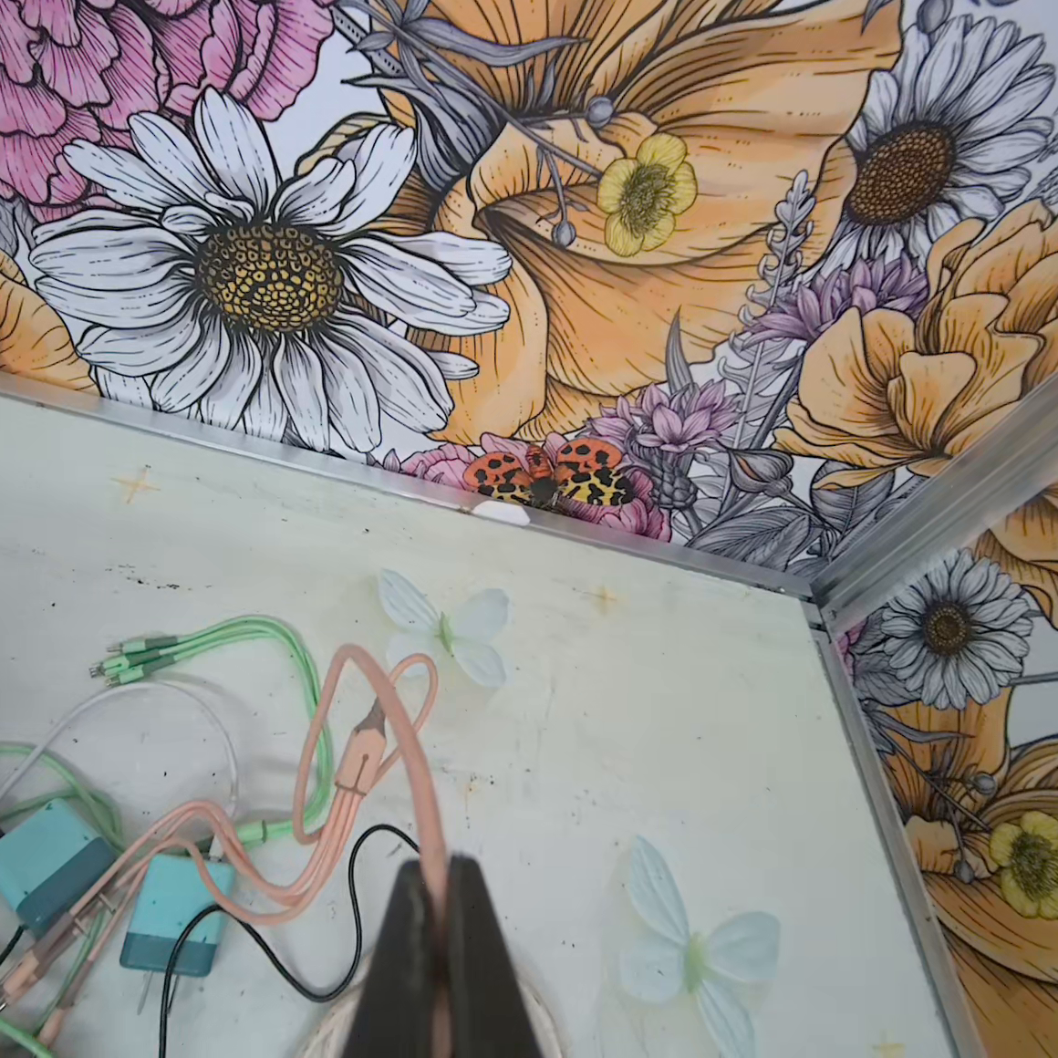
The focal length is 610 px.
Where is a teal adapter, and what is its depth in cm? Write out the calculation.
Pixel: (51, 855)
Edges: (13, 829), (79, 896)
Apparent span = √((79 - 13)² + (896 - 829)²) = 94 px
True span ≈ 4.6 cm
Depth = focal length · true span / apparent span = 610 · 4.6 / 94 = 29.9 cm
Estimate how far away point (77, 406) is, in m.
0.501
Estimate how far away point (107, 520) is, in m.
0.434
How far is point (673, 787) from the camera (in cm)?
42.5
